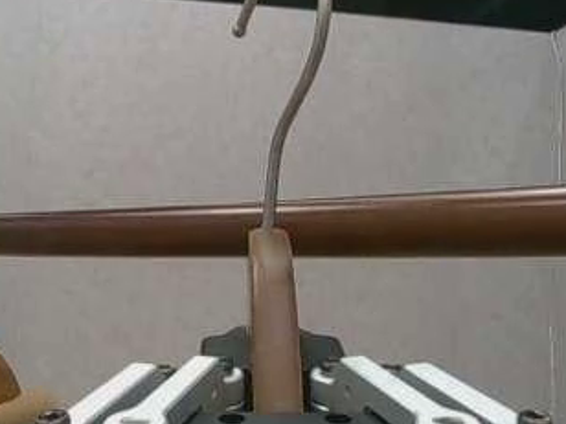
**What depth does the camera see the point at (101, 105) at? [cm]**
189.0cm from the camera.

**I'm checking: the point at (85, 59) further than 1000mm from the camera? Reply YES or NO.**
YES

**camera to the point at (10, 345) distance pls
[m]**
The depth is 1.772m.

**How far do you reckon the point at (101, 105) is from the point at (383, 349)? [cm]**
Looks like 98.9cm.

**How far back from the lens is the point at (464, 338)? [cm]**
Roughly 199.5cm.

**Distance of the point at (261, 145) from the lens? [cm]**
That's 195.0cm.

